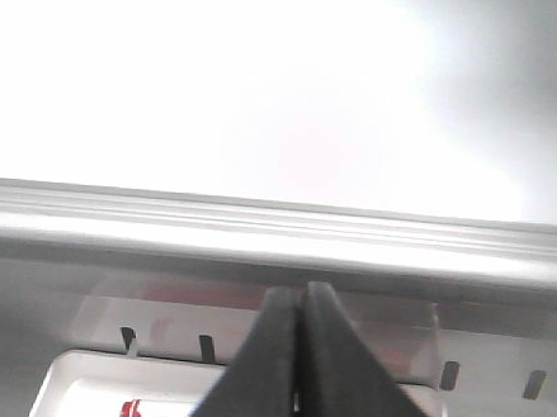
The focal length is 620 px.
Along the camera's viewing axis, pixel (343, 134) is 208 millimeters out.
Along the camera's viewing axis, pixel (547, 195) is 200 millimeters out.
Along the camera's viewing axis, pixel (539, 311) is 246 millimeters out.
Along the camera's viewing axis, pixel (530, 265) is 214 millimeters out.
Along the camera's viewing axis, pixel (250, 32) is 213 millimeters out.
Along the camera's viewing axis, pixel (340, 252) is 213 millimeters out.
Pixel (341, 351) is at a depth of 90 millimeters.
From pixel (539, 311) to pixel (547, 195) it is 66 millimeters.
